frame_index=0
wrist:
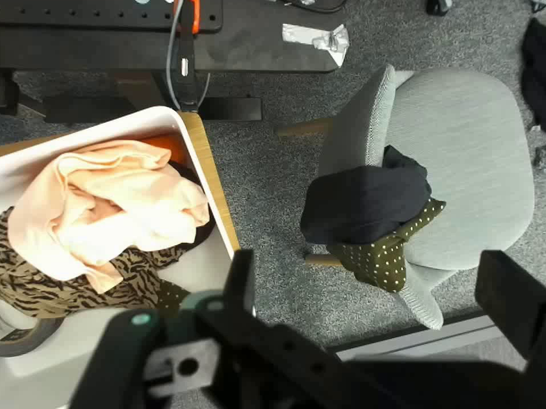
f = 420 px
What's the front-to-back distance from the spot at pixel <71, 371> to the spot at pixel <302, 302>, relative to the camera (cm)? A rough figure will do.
76 cm
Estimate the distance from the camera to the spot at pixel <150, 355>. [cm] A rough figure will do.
10 cm
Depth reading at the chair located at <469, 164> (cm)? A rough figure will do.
91 cm
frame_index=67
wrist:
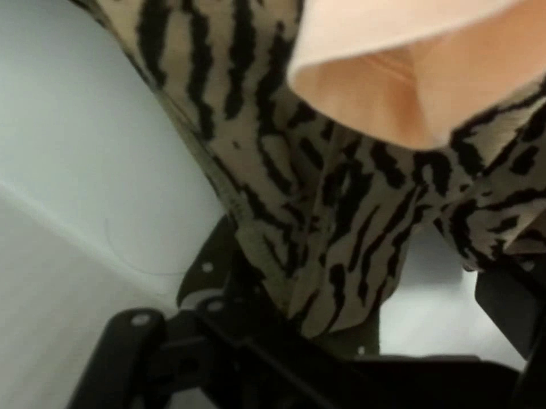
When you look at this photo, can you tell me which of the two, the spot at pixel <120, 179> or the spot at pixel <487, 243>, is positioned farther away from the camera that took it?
The spot at pixel <120, 179>
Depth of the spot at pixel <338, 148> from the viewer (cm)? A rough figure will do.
11 cm
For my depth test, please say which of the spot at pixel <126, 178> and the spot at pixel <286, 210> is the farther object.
The spot at pixel <126, 178>
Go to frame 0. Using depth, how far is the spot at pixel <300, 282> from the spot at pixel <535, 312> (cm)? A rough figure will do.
126 cm
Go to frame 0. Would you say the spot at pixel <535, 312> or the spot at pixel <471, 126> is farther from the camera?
The spot at pixel <471, 126>
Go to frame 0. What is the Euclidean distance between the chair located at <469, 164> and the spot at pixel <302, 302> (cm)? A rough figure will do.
70 cm
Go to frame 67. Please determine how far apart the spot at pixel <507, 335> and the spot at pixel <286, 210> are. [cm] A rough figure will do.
9 cm
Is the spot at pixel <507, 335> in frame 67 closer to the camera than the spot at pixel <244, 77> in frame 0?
Yep
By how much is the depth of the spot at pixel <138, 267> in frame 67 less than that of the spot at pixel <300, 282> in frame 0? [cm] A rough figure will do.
120 cm
